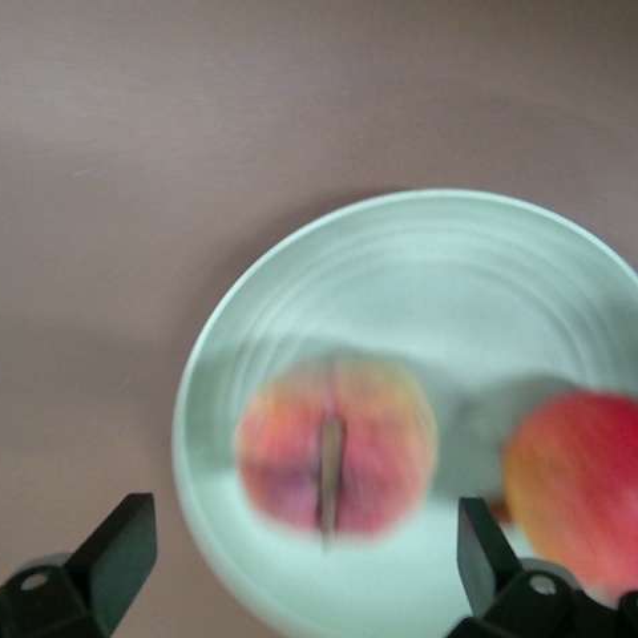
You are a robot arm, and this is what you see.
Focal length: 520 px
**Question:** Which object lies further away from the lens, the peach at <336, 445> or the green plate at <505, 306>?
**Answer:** The farther one is the green plate.

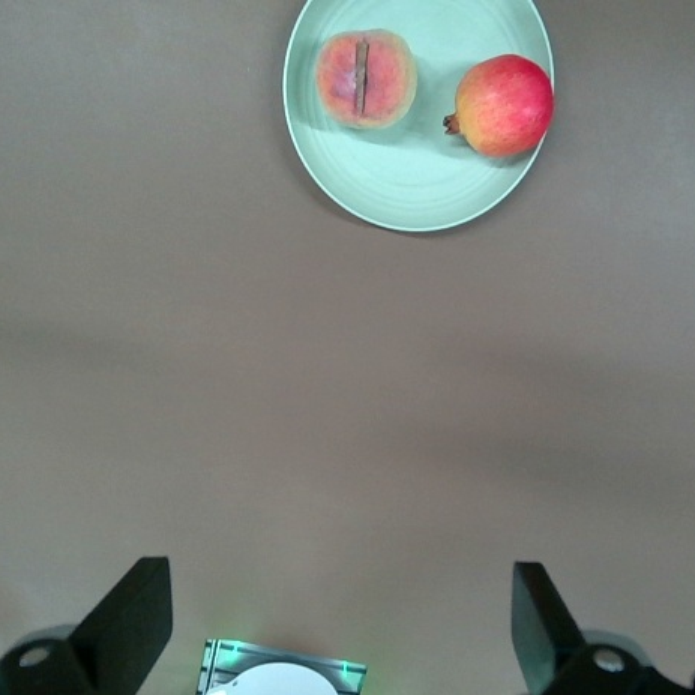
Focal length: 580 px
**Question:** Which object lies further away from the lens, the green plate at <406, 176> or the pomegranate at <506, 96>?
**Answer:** The farther one is the green plate.

